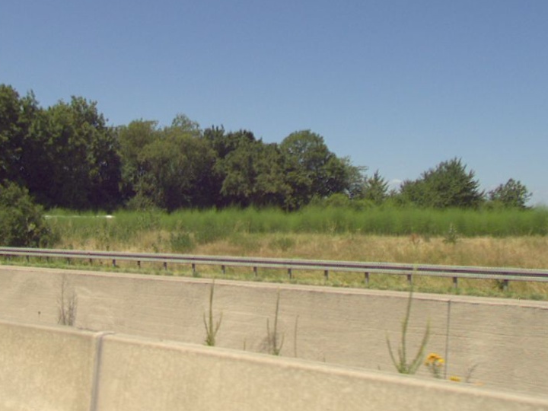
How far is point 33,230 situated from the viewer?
4175cm

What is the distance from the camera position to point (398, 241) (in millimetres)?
34279

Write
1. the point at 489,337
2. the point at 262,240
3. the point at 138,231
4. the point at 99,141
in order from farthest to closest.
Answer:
the point at 99,141 > the point at 138,231 > the point at 262,240 > the point at 489,337

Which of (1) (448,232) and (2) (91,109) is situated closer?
(1) (448,232)

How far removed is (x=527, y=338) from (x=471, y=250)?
87.3 ft

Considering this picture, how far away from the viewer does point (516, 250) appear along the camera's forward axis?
3045 centimetres

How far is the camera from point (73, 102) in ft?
253

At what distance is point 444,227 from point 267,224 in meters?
9.15

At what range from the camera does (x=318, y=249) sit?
34.5 metres

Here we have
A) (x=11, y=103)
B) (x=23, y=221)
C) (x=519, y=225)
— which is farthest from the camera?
(x=11, y=103)

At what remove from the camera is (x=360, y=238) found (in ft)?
116

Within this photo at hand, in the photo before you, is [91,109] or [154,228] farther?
[91,109]

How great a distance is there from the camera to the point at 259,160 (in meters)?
76.5

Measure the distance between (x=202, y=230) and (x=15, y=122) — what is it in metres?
34.9

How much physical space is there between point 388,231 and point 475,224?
13.2 feet

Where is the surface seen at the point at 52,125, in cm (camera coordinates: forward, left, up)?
(7002, 2111, 749)

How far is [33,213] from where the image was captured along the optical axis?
42.0 m

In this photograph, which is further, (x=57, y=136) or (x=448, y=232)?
(x=57, y=136)

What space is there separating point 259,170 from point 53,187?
67.1 feet

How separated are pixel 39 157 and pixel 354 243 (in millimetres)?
45236

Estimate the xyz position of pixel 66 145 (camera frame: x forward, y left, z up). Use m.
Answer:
(71.63, 20.12, 5.66)

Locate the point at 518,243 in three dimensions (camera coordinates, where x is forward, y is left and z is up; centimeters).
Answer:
(3133, -918, -142)

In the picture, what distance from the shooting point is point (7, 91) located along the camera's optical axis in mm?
69530
